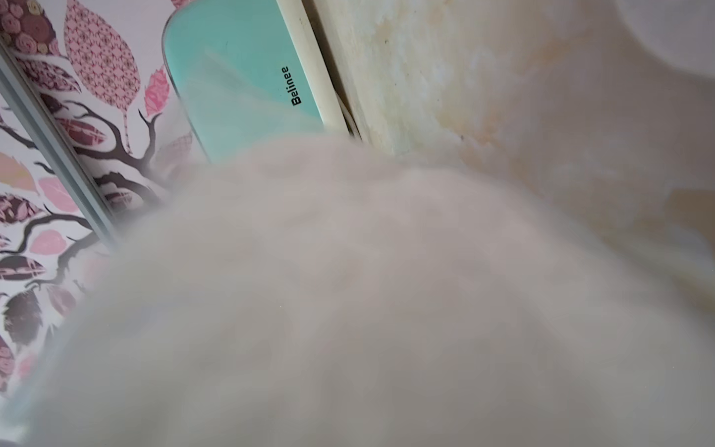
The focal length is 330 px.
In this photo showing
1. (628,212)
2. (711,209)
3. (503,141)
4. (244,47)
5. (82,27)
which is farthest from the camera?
(82,27)

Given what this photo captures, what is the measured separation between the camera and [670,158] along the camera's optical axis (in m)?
0.074

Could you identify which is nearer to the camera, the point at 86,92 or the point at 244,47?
the point at 244,47

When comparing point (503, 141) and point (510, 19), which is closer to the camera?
point (510, 19)

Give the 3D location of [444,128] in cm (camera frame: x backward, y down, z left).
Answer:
(-17.7, -4.7, -4.6)

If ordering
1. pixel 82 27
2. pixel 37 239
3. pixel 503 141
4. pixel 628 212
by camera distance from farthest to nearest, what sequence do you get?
1. pixel 37 239
2. pixel 82 27
3. pixel 503 141
4. pixel 628 212

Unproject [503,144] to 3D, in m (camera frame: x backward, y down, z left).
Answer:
(-0.136, -0.030, -0.060)

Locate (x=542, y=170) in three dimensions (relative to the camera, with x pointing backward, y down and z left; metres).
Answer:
(-0.119, -0.018, -0.067)

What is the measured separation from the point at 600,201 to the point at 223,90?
41.8cm

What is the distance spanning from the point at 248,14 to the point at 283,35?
44 millimetres

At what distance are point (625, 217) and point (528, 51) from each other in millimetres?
55

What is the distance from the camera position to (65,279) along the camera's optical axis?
604mm

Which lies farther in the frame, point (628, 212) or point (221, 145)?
point (221, 145)

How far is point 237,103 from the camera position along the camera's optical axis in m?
0.417

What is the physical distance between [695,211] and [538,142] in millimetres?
50

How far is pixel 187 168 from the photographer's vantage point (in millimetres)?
610

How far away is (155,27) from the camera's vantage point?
54.4 cm

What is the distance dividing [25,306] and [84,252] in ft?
0.464

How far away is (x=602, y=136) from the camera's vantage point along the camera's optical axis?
0.294 ft

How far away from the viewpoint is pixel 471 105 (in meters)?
0.148

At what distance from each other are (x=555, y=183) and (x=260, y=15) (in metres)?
0.404

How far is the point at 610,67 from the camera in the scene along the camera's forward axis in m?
0.080

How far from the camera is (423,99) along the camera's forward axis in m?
0.187
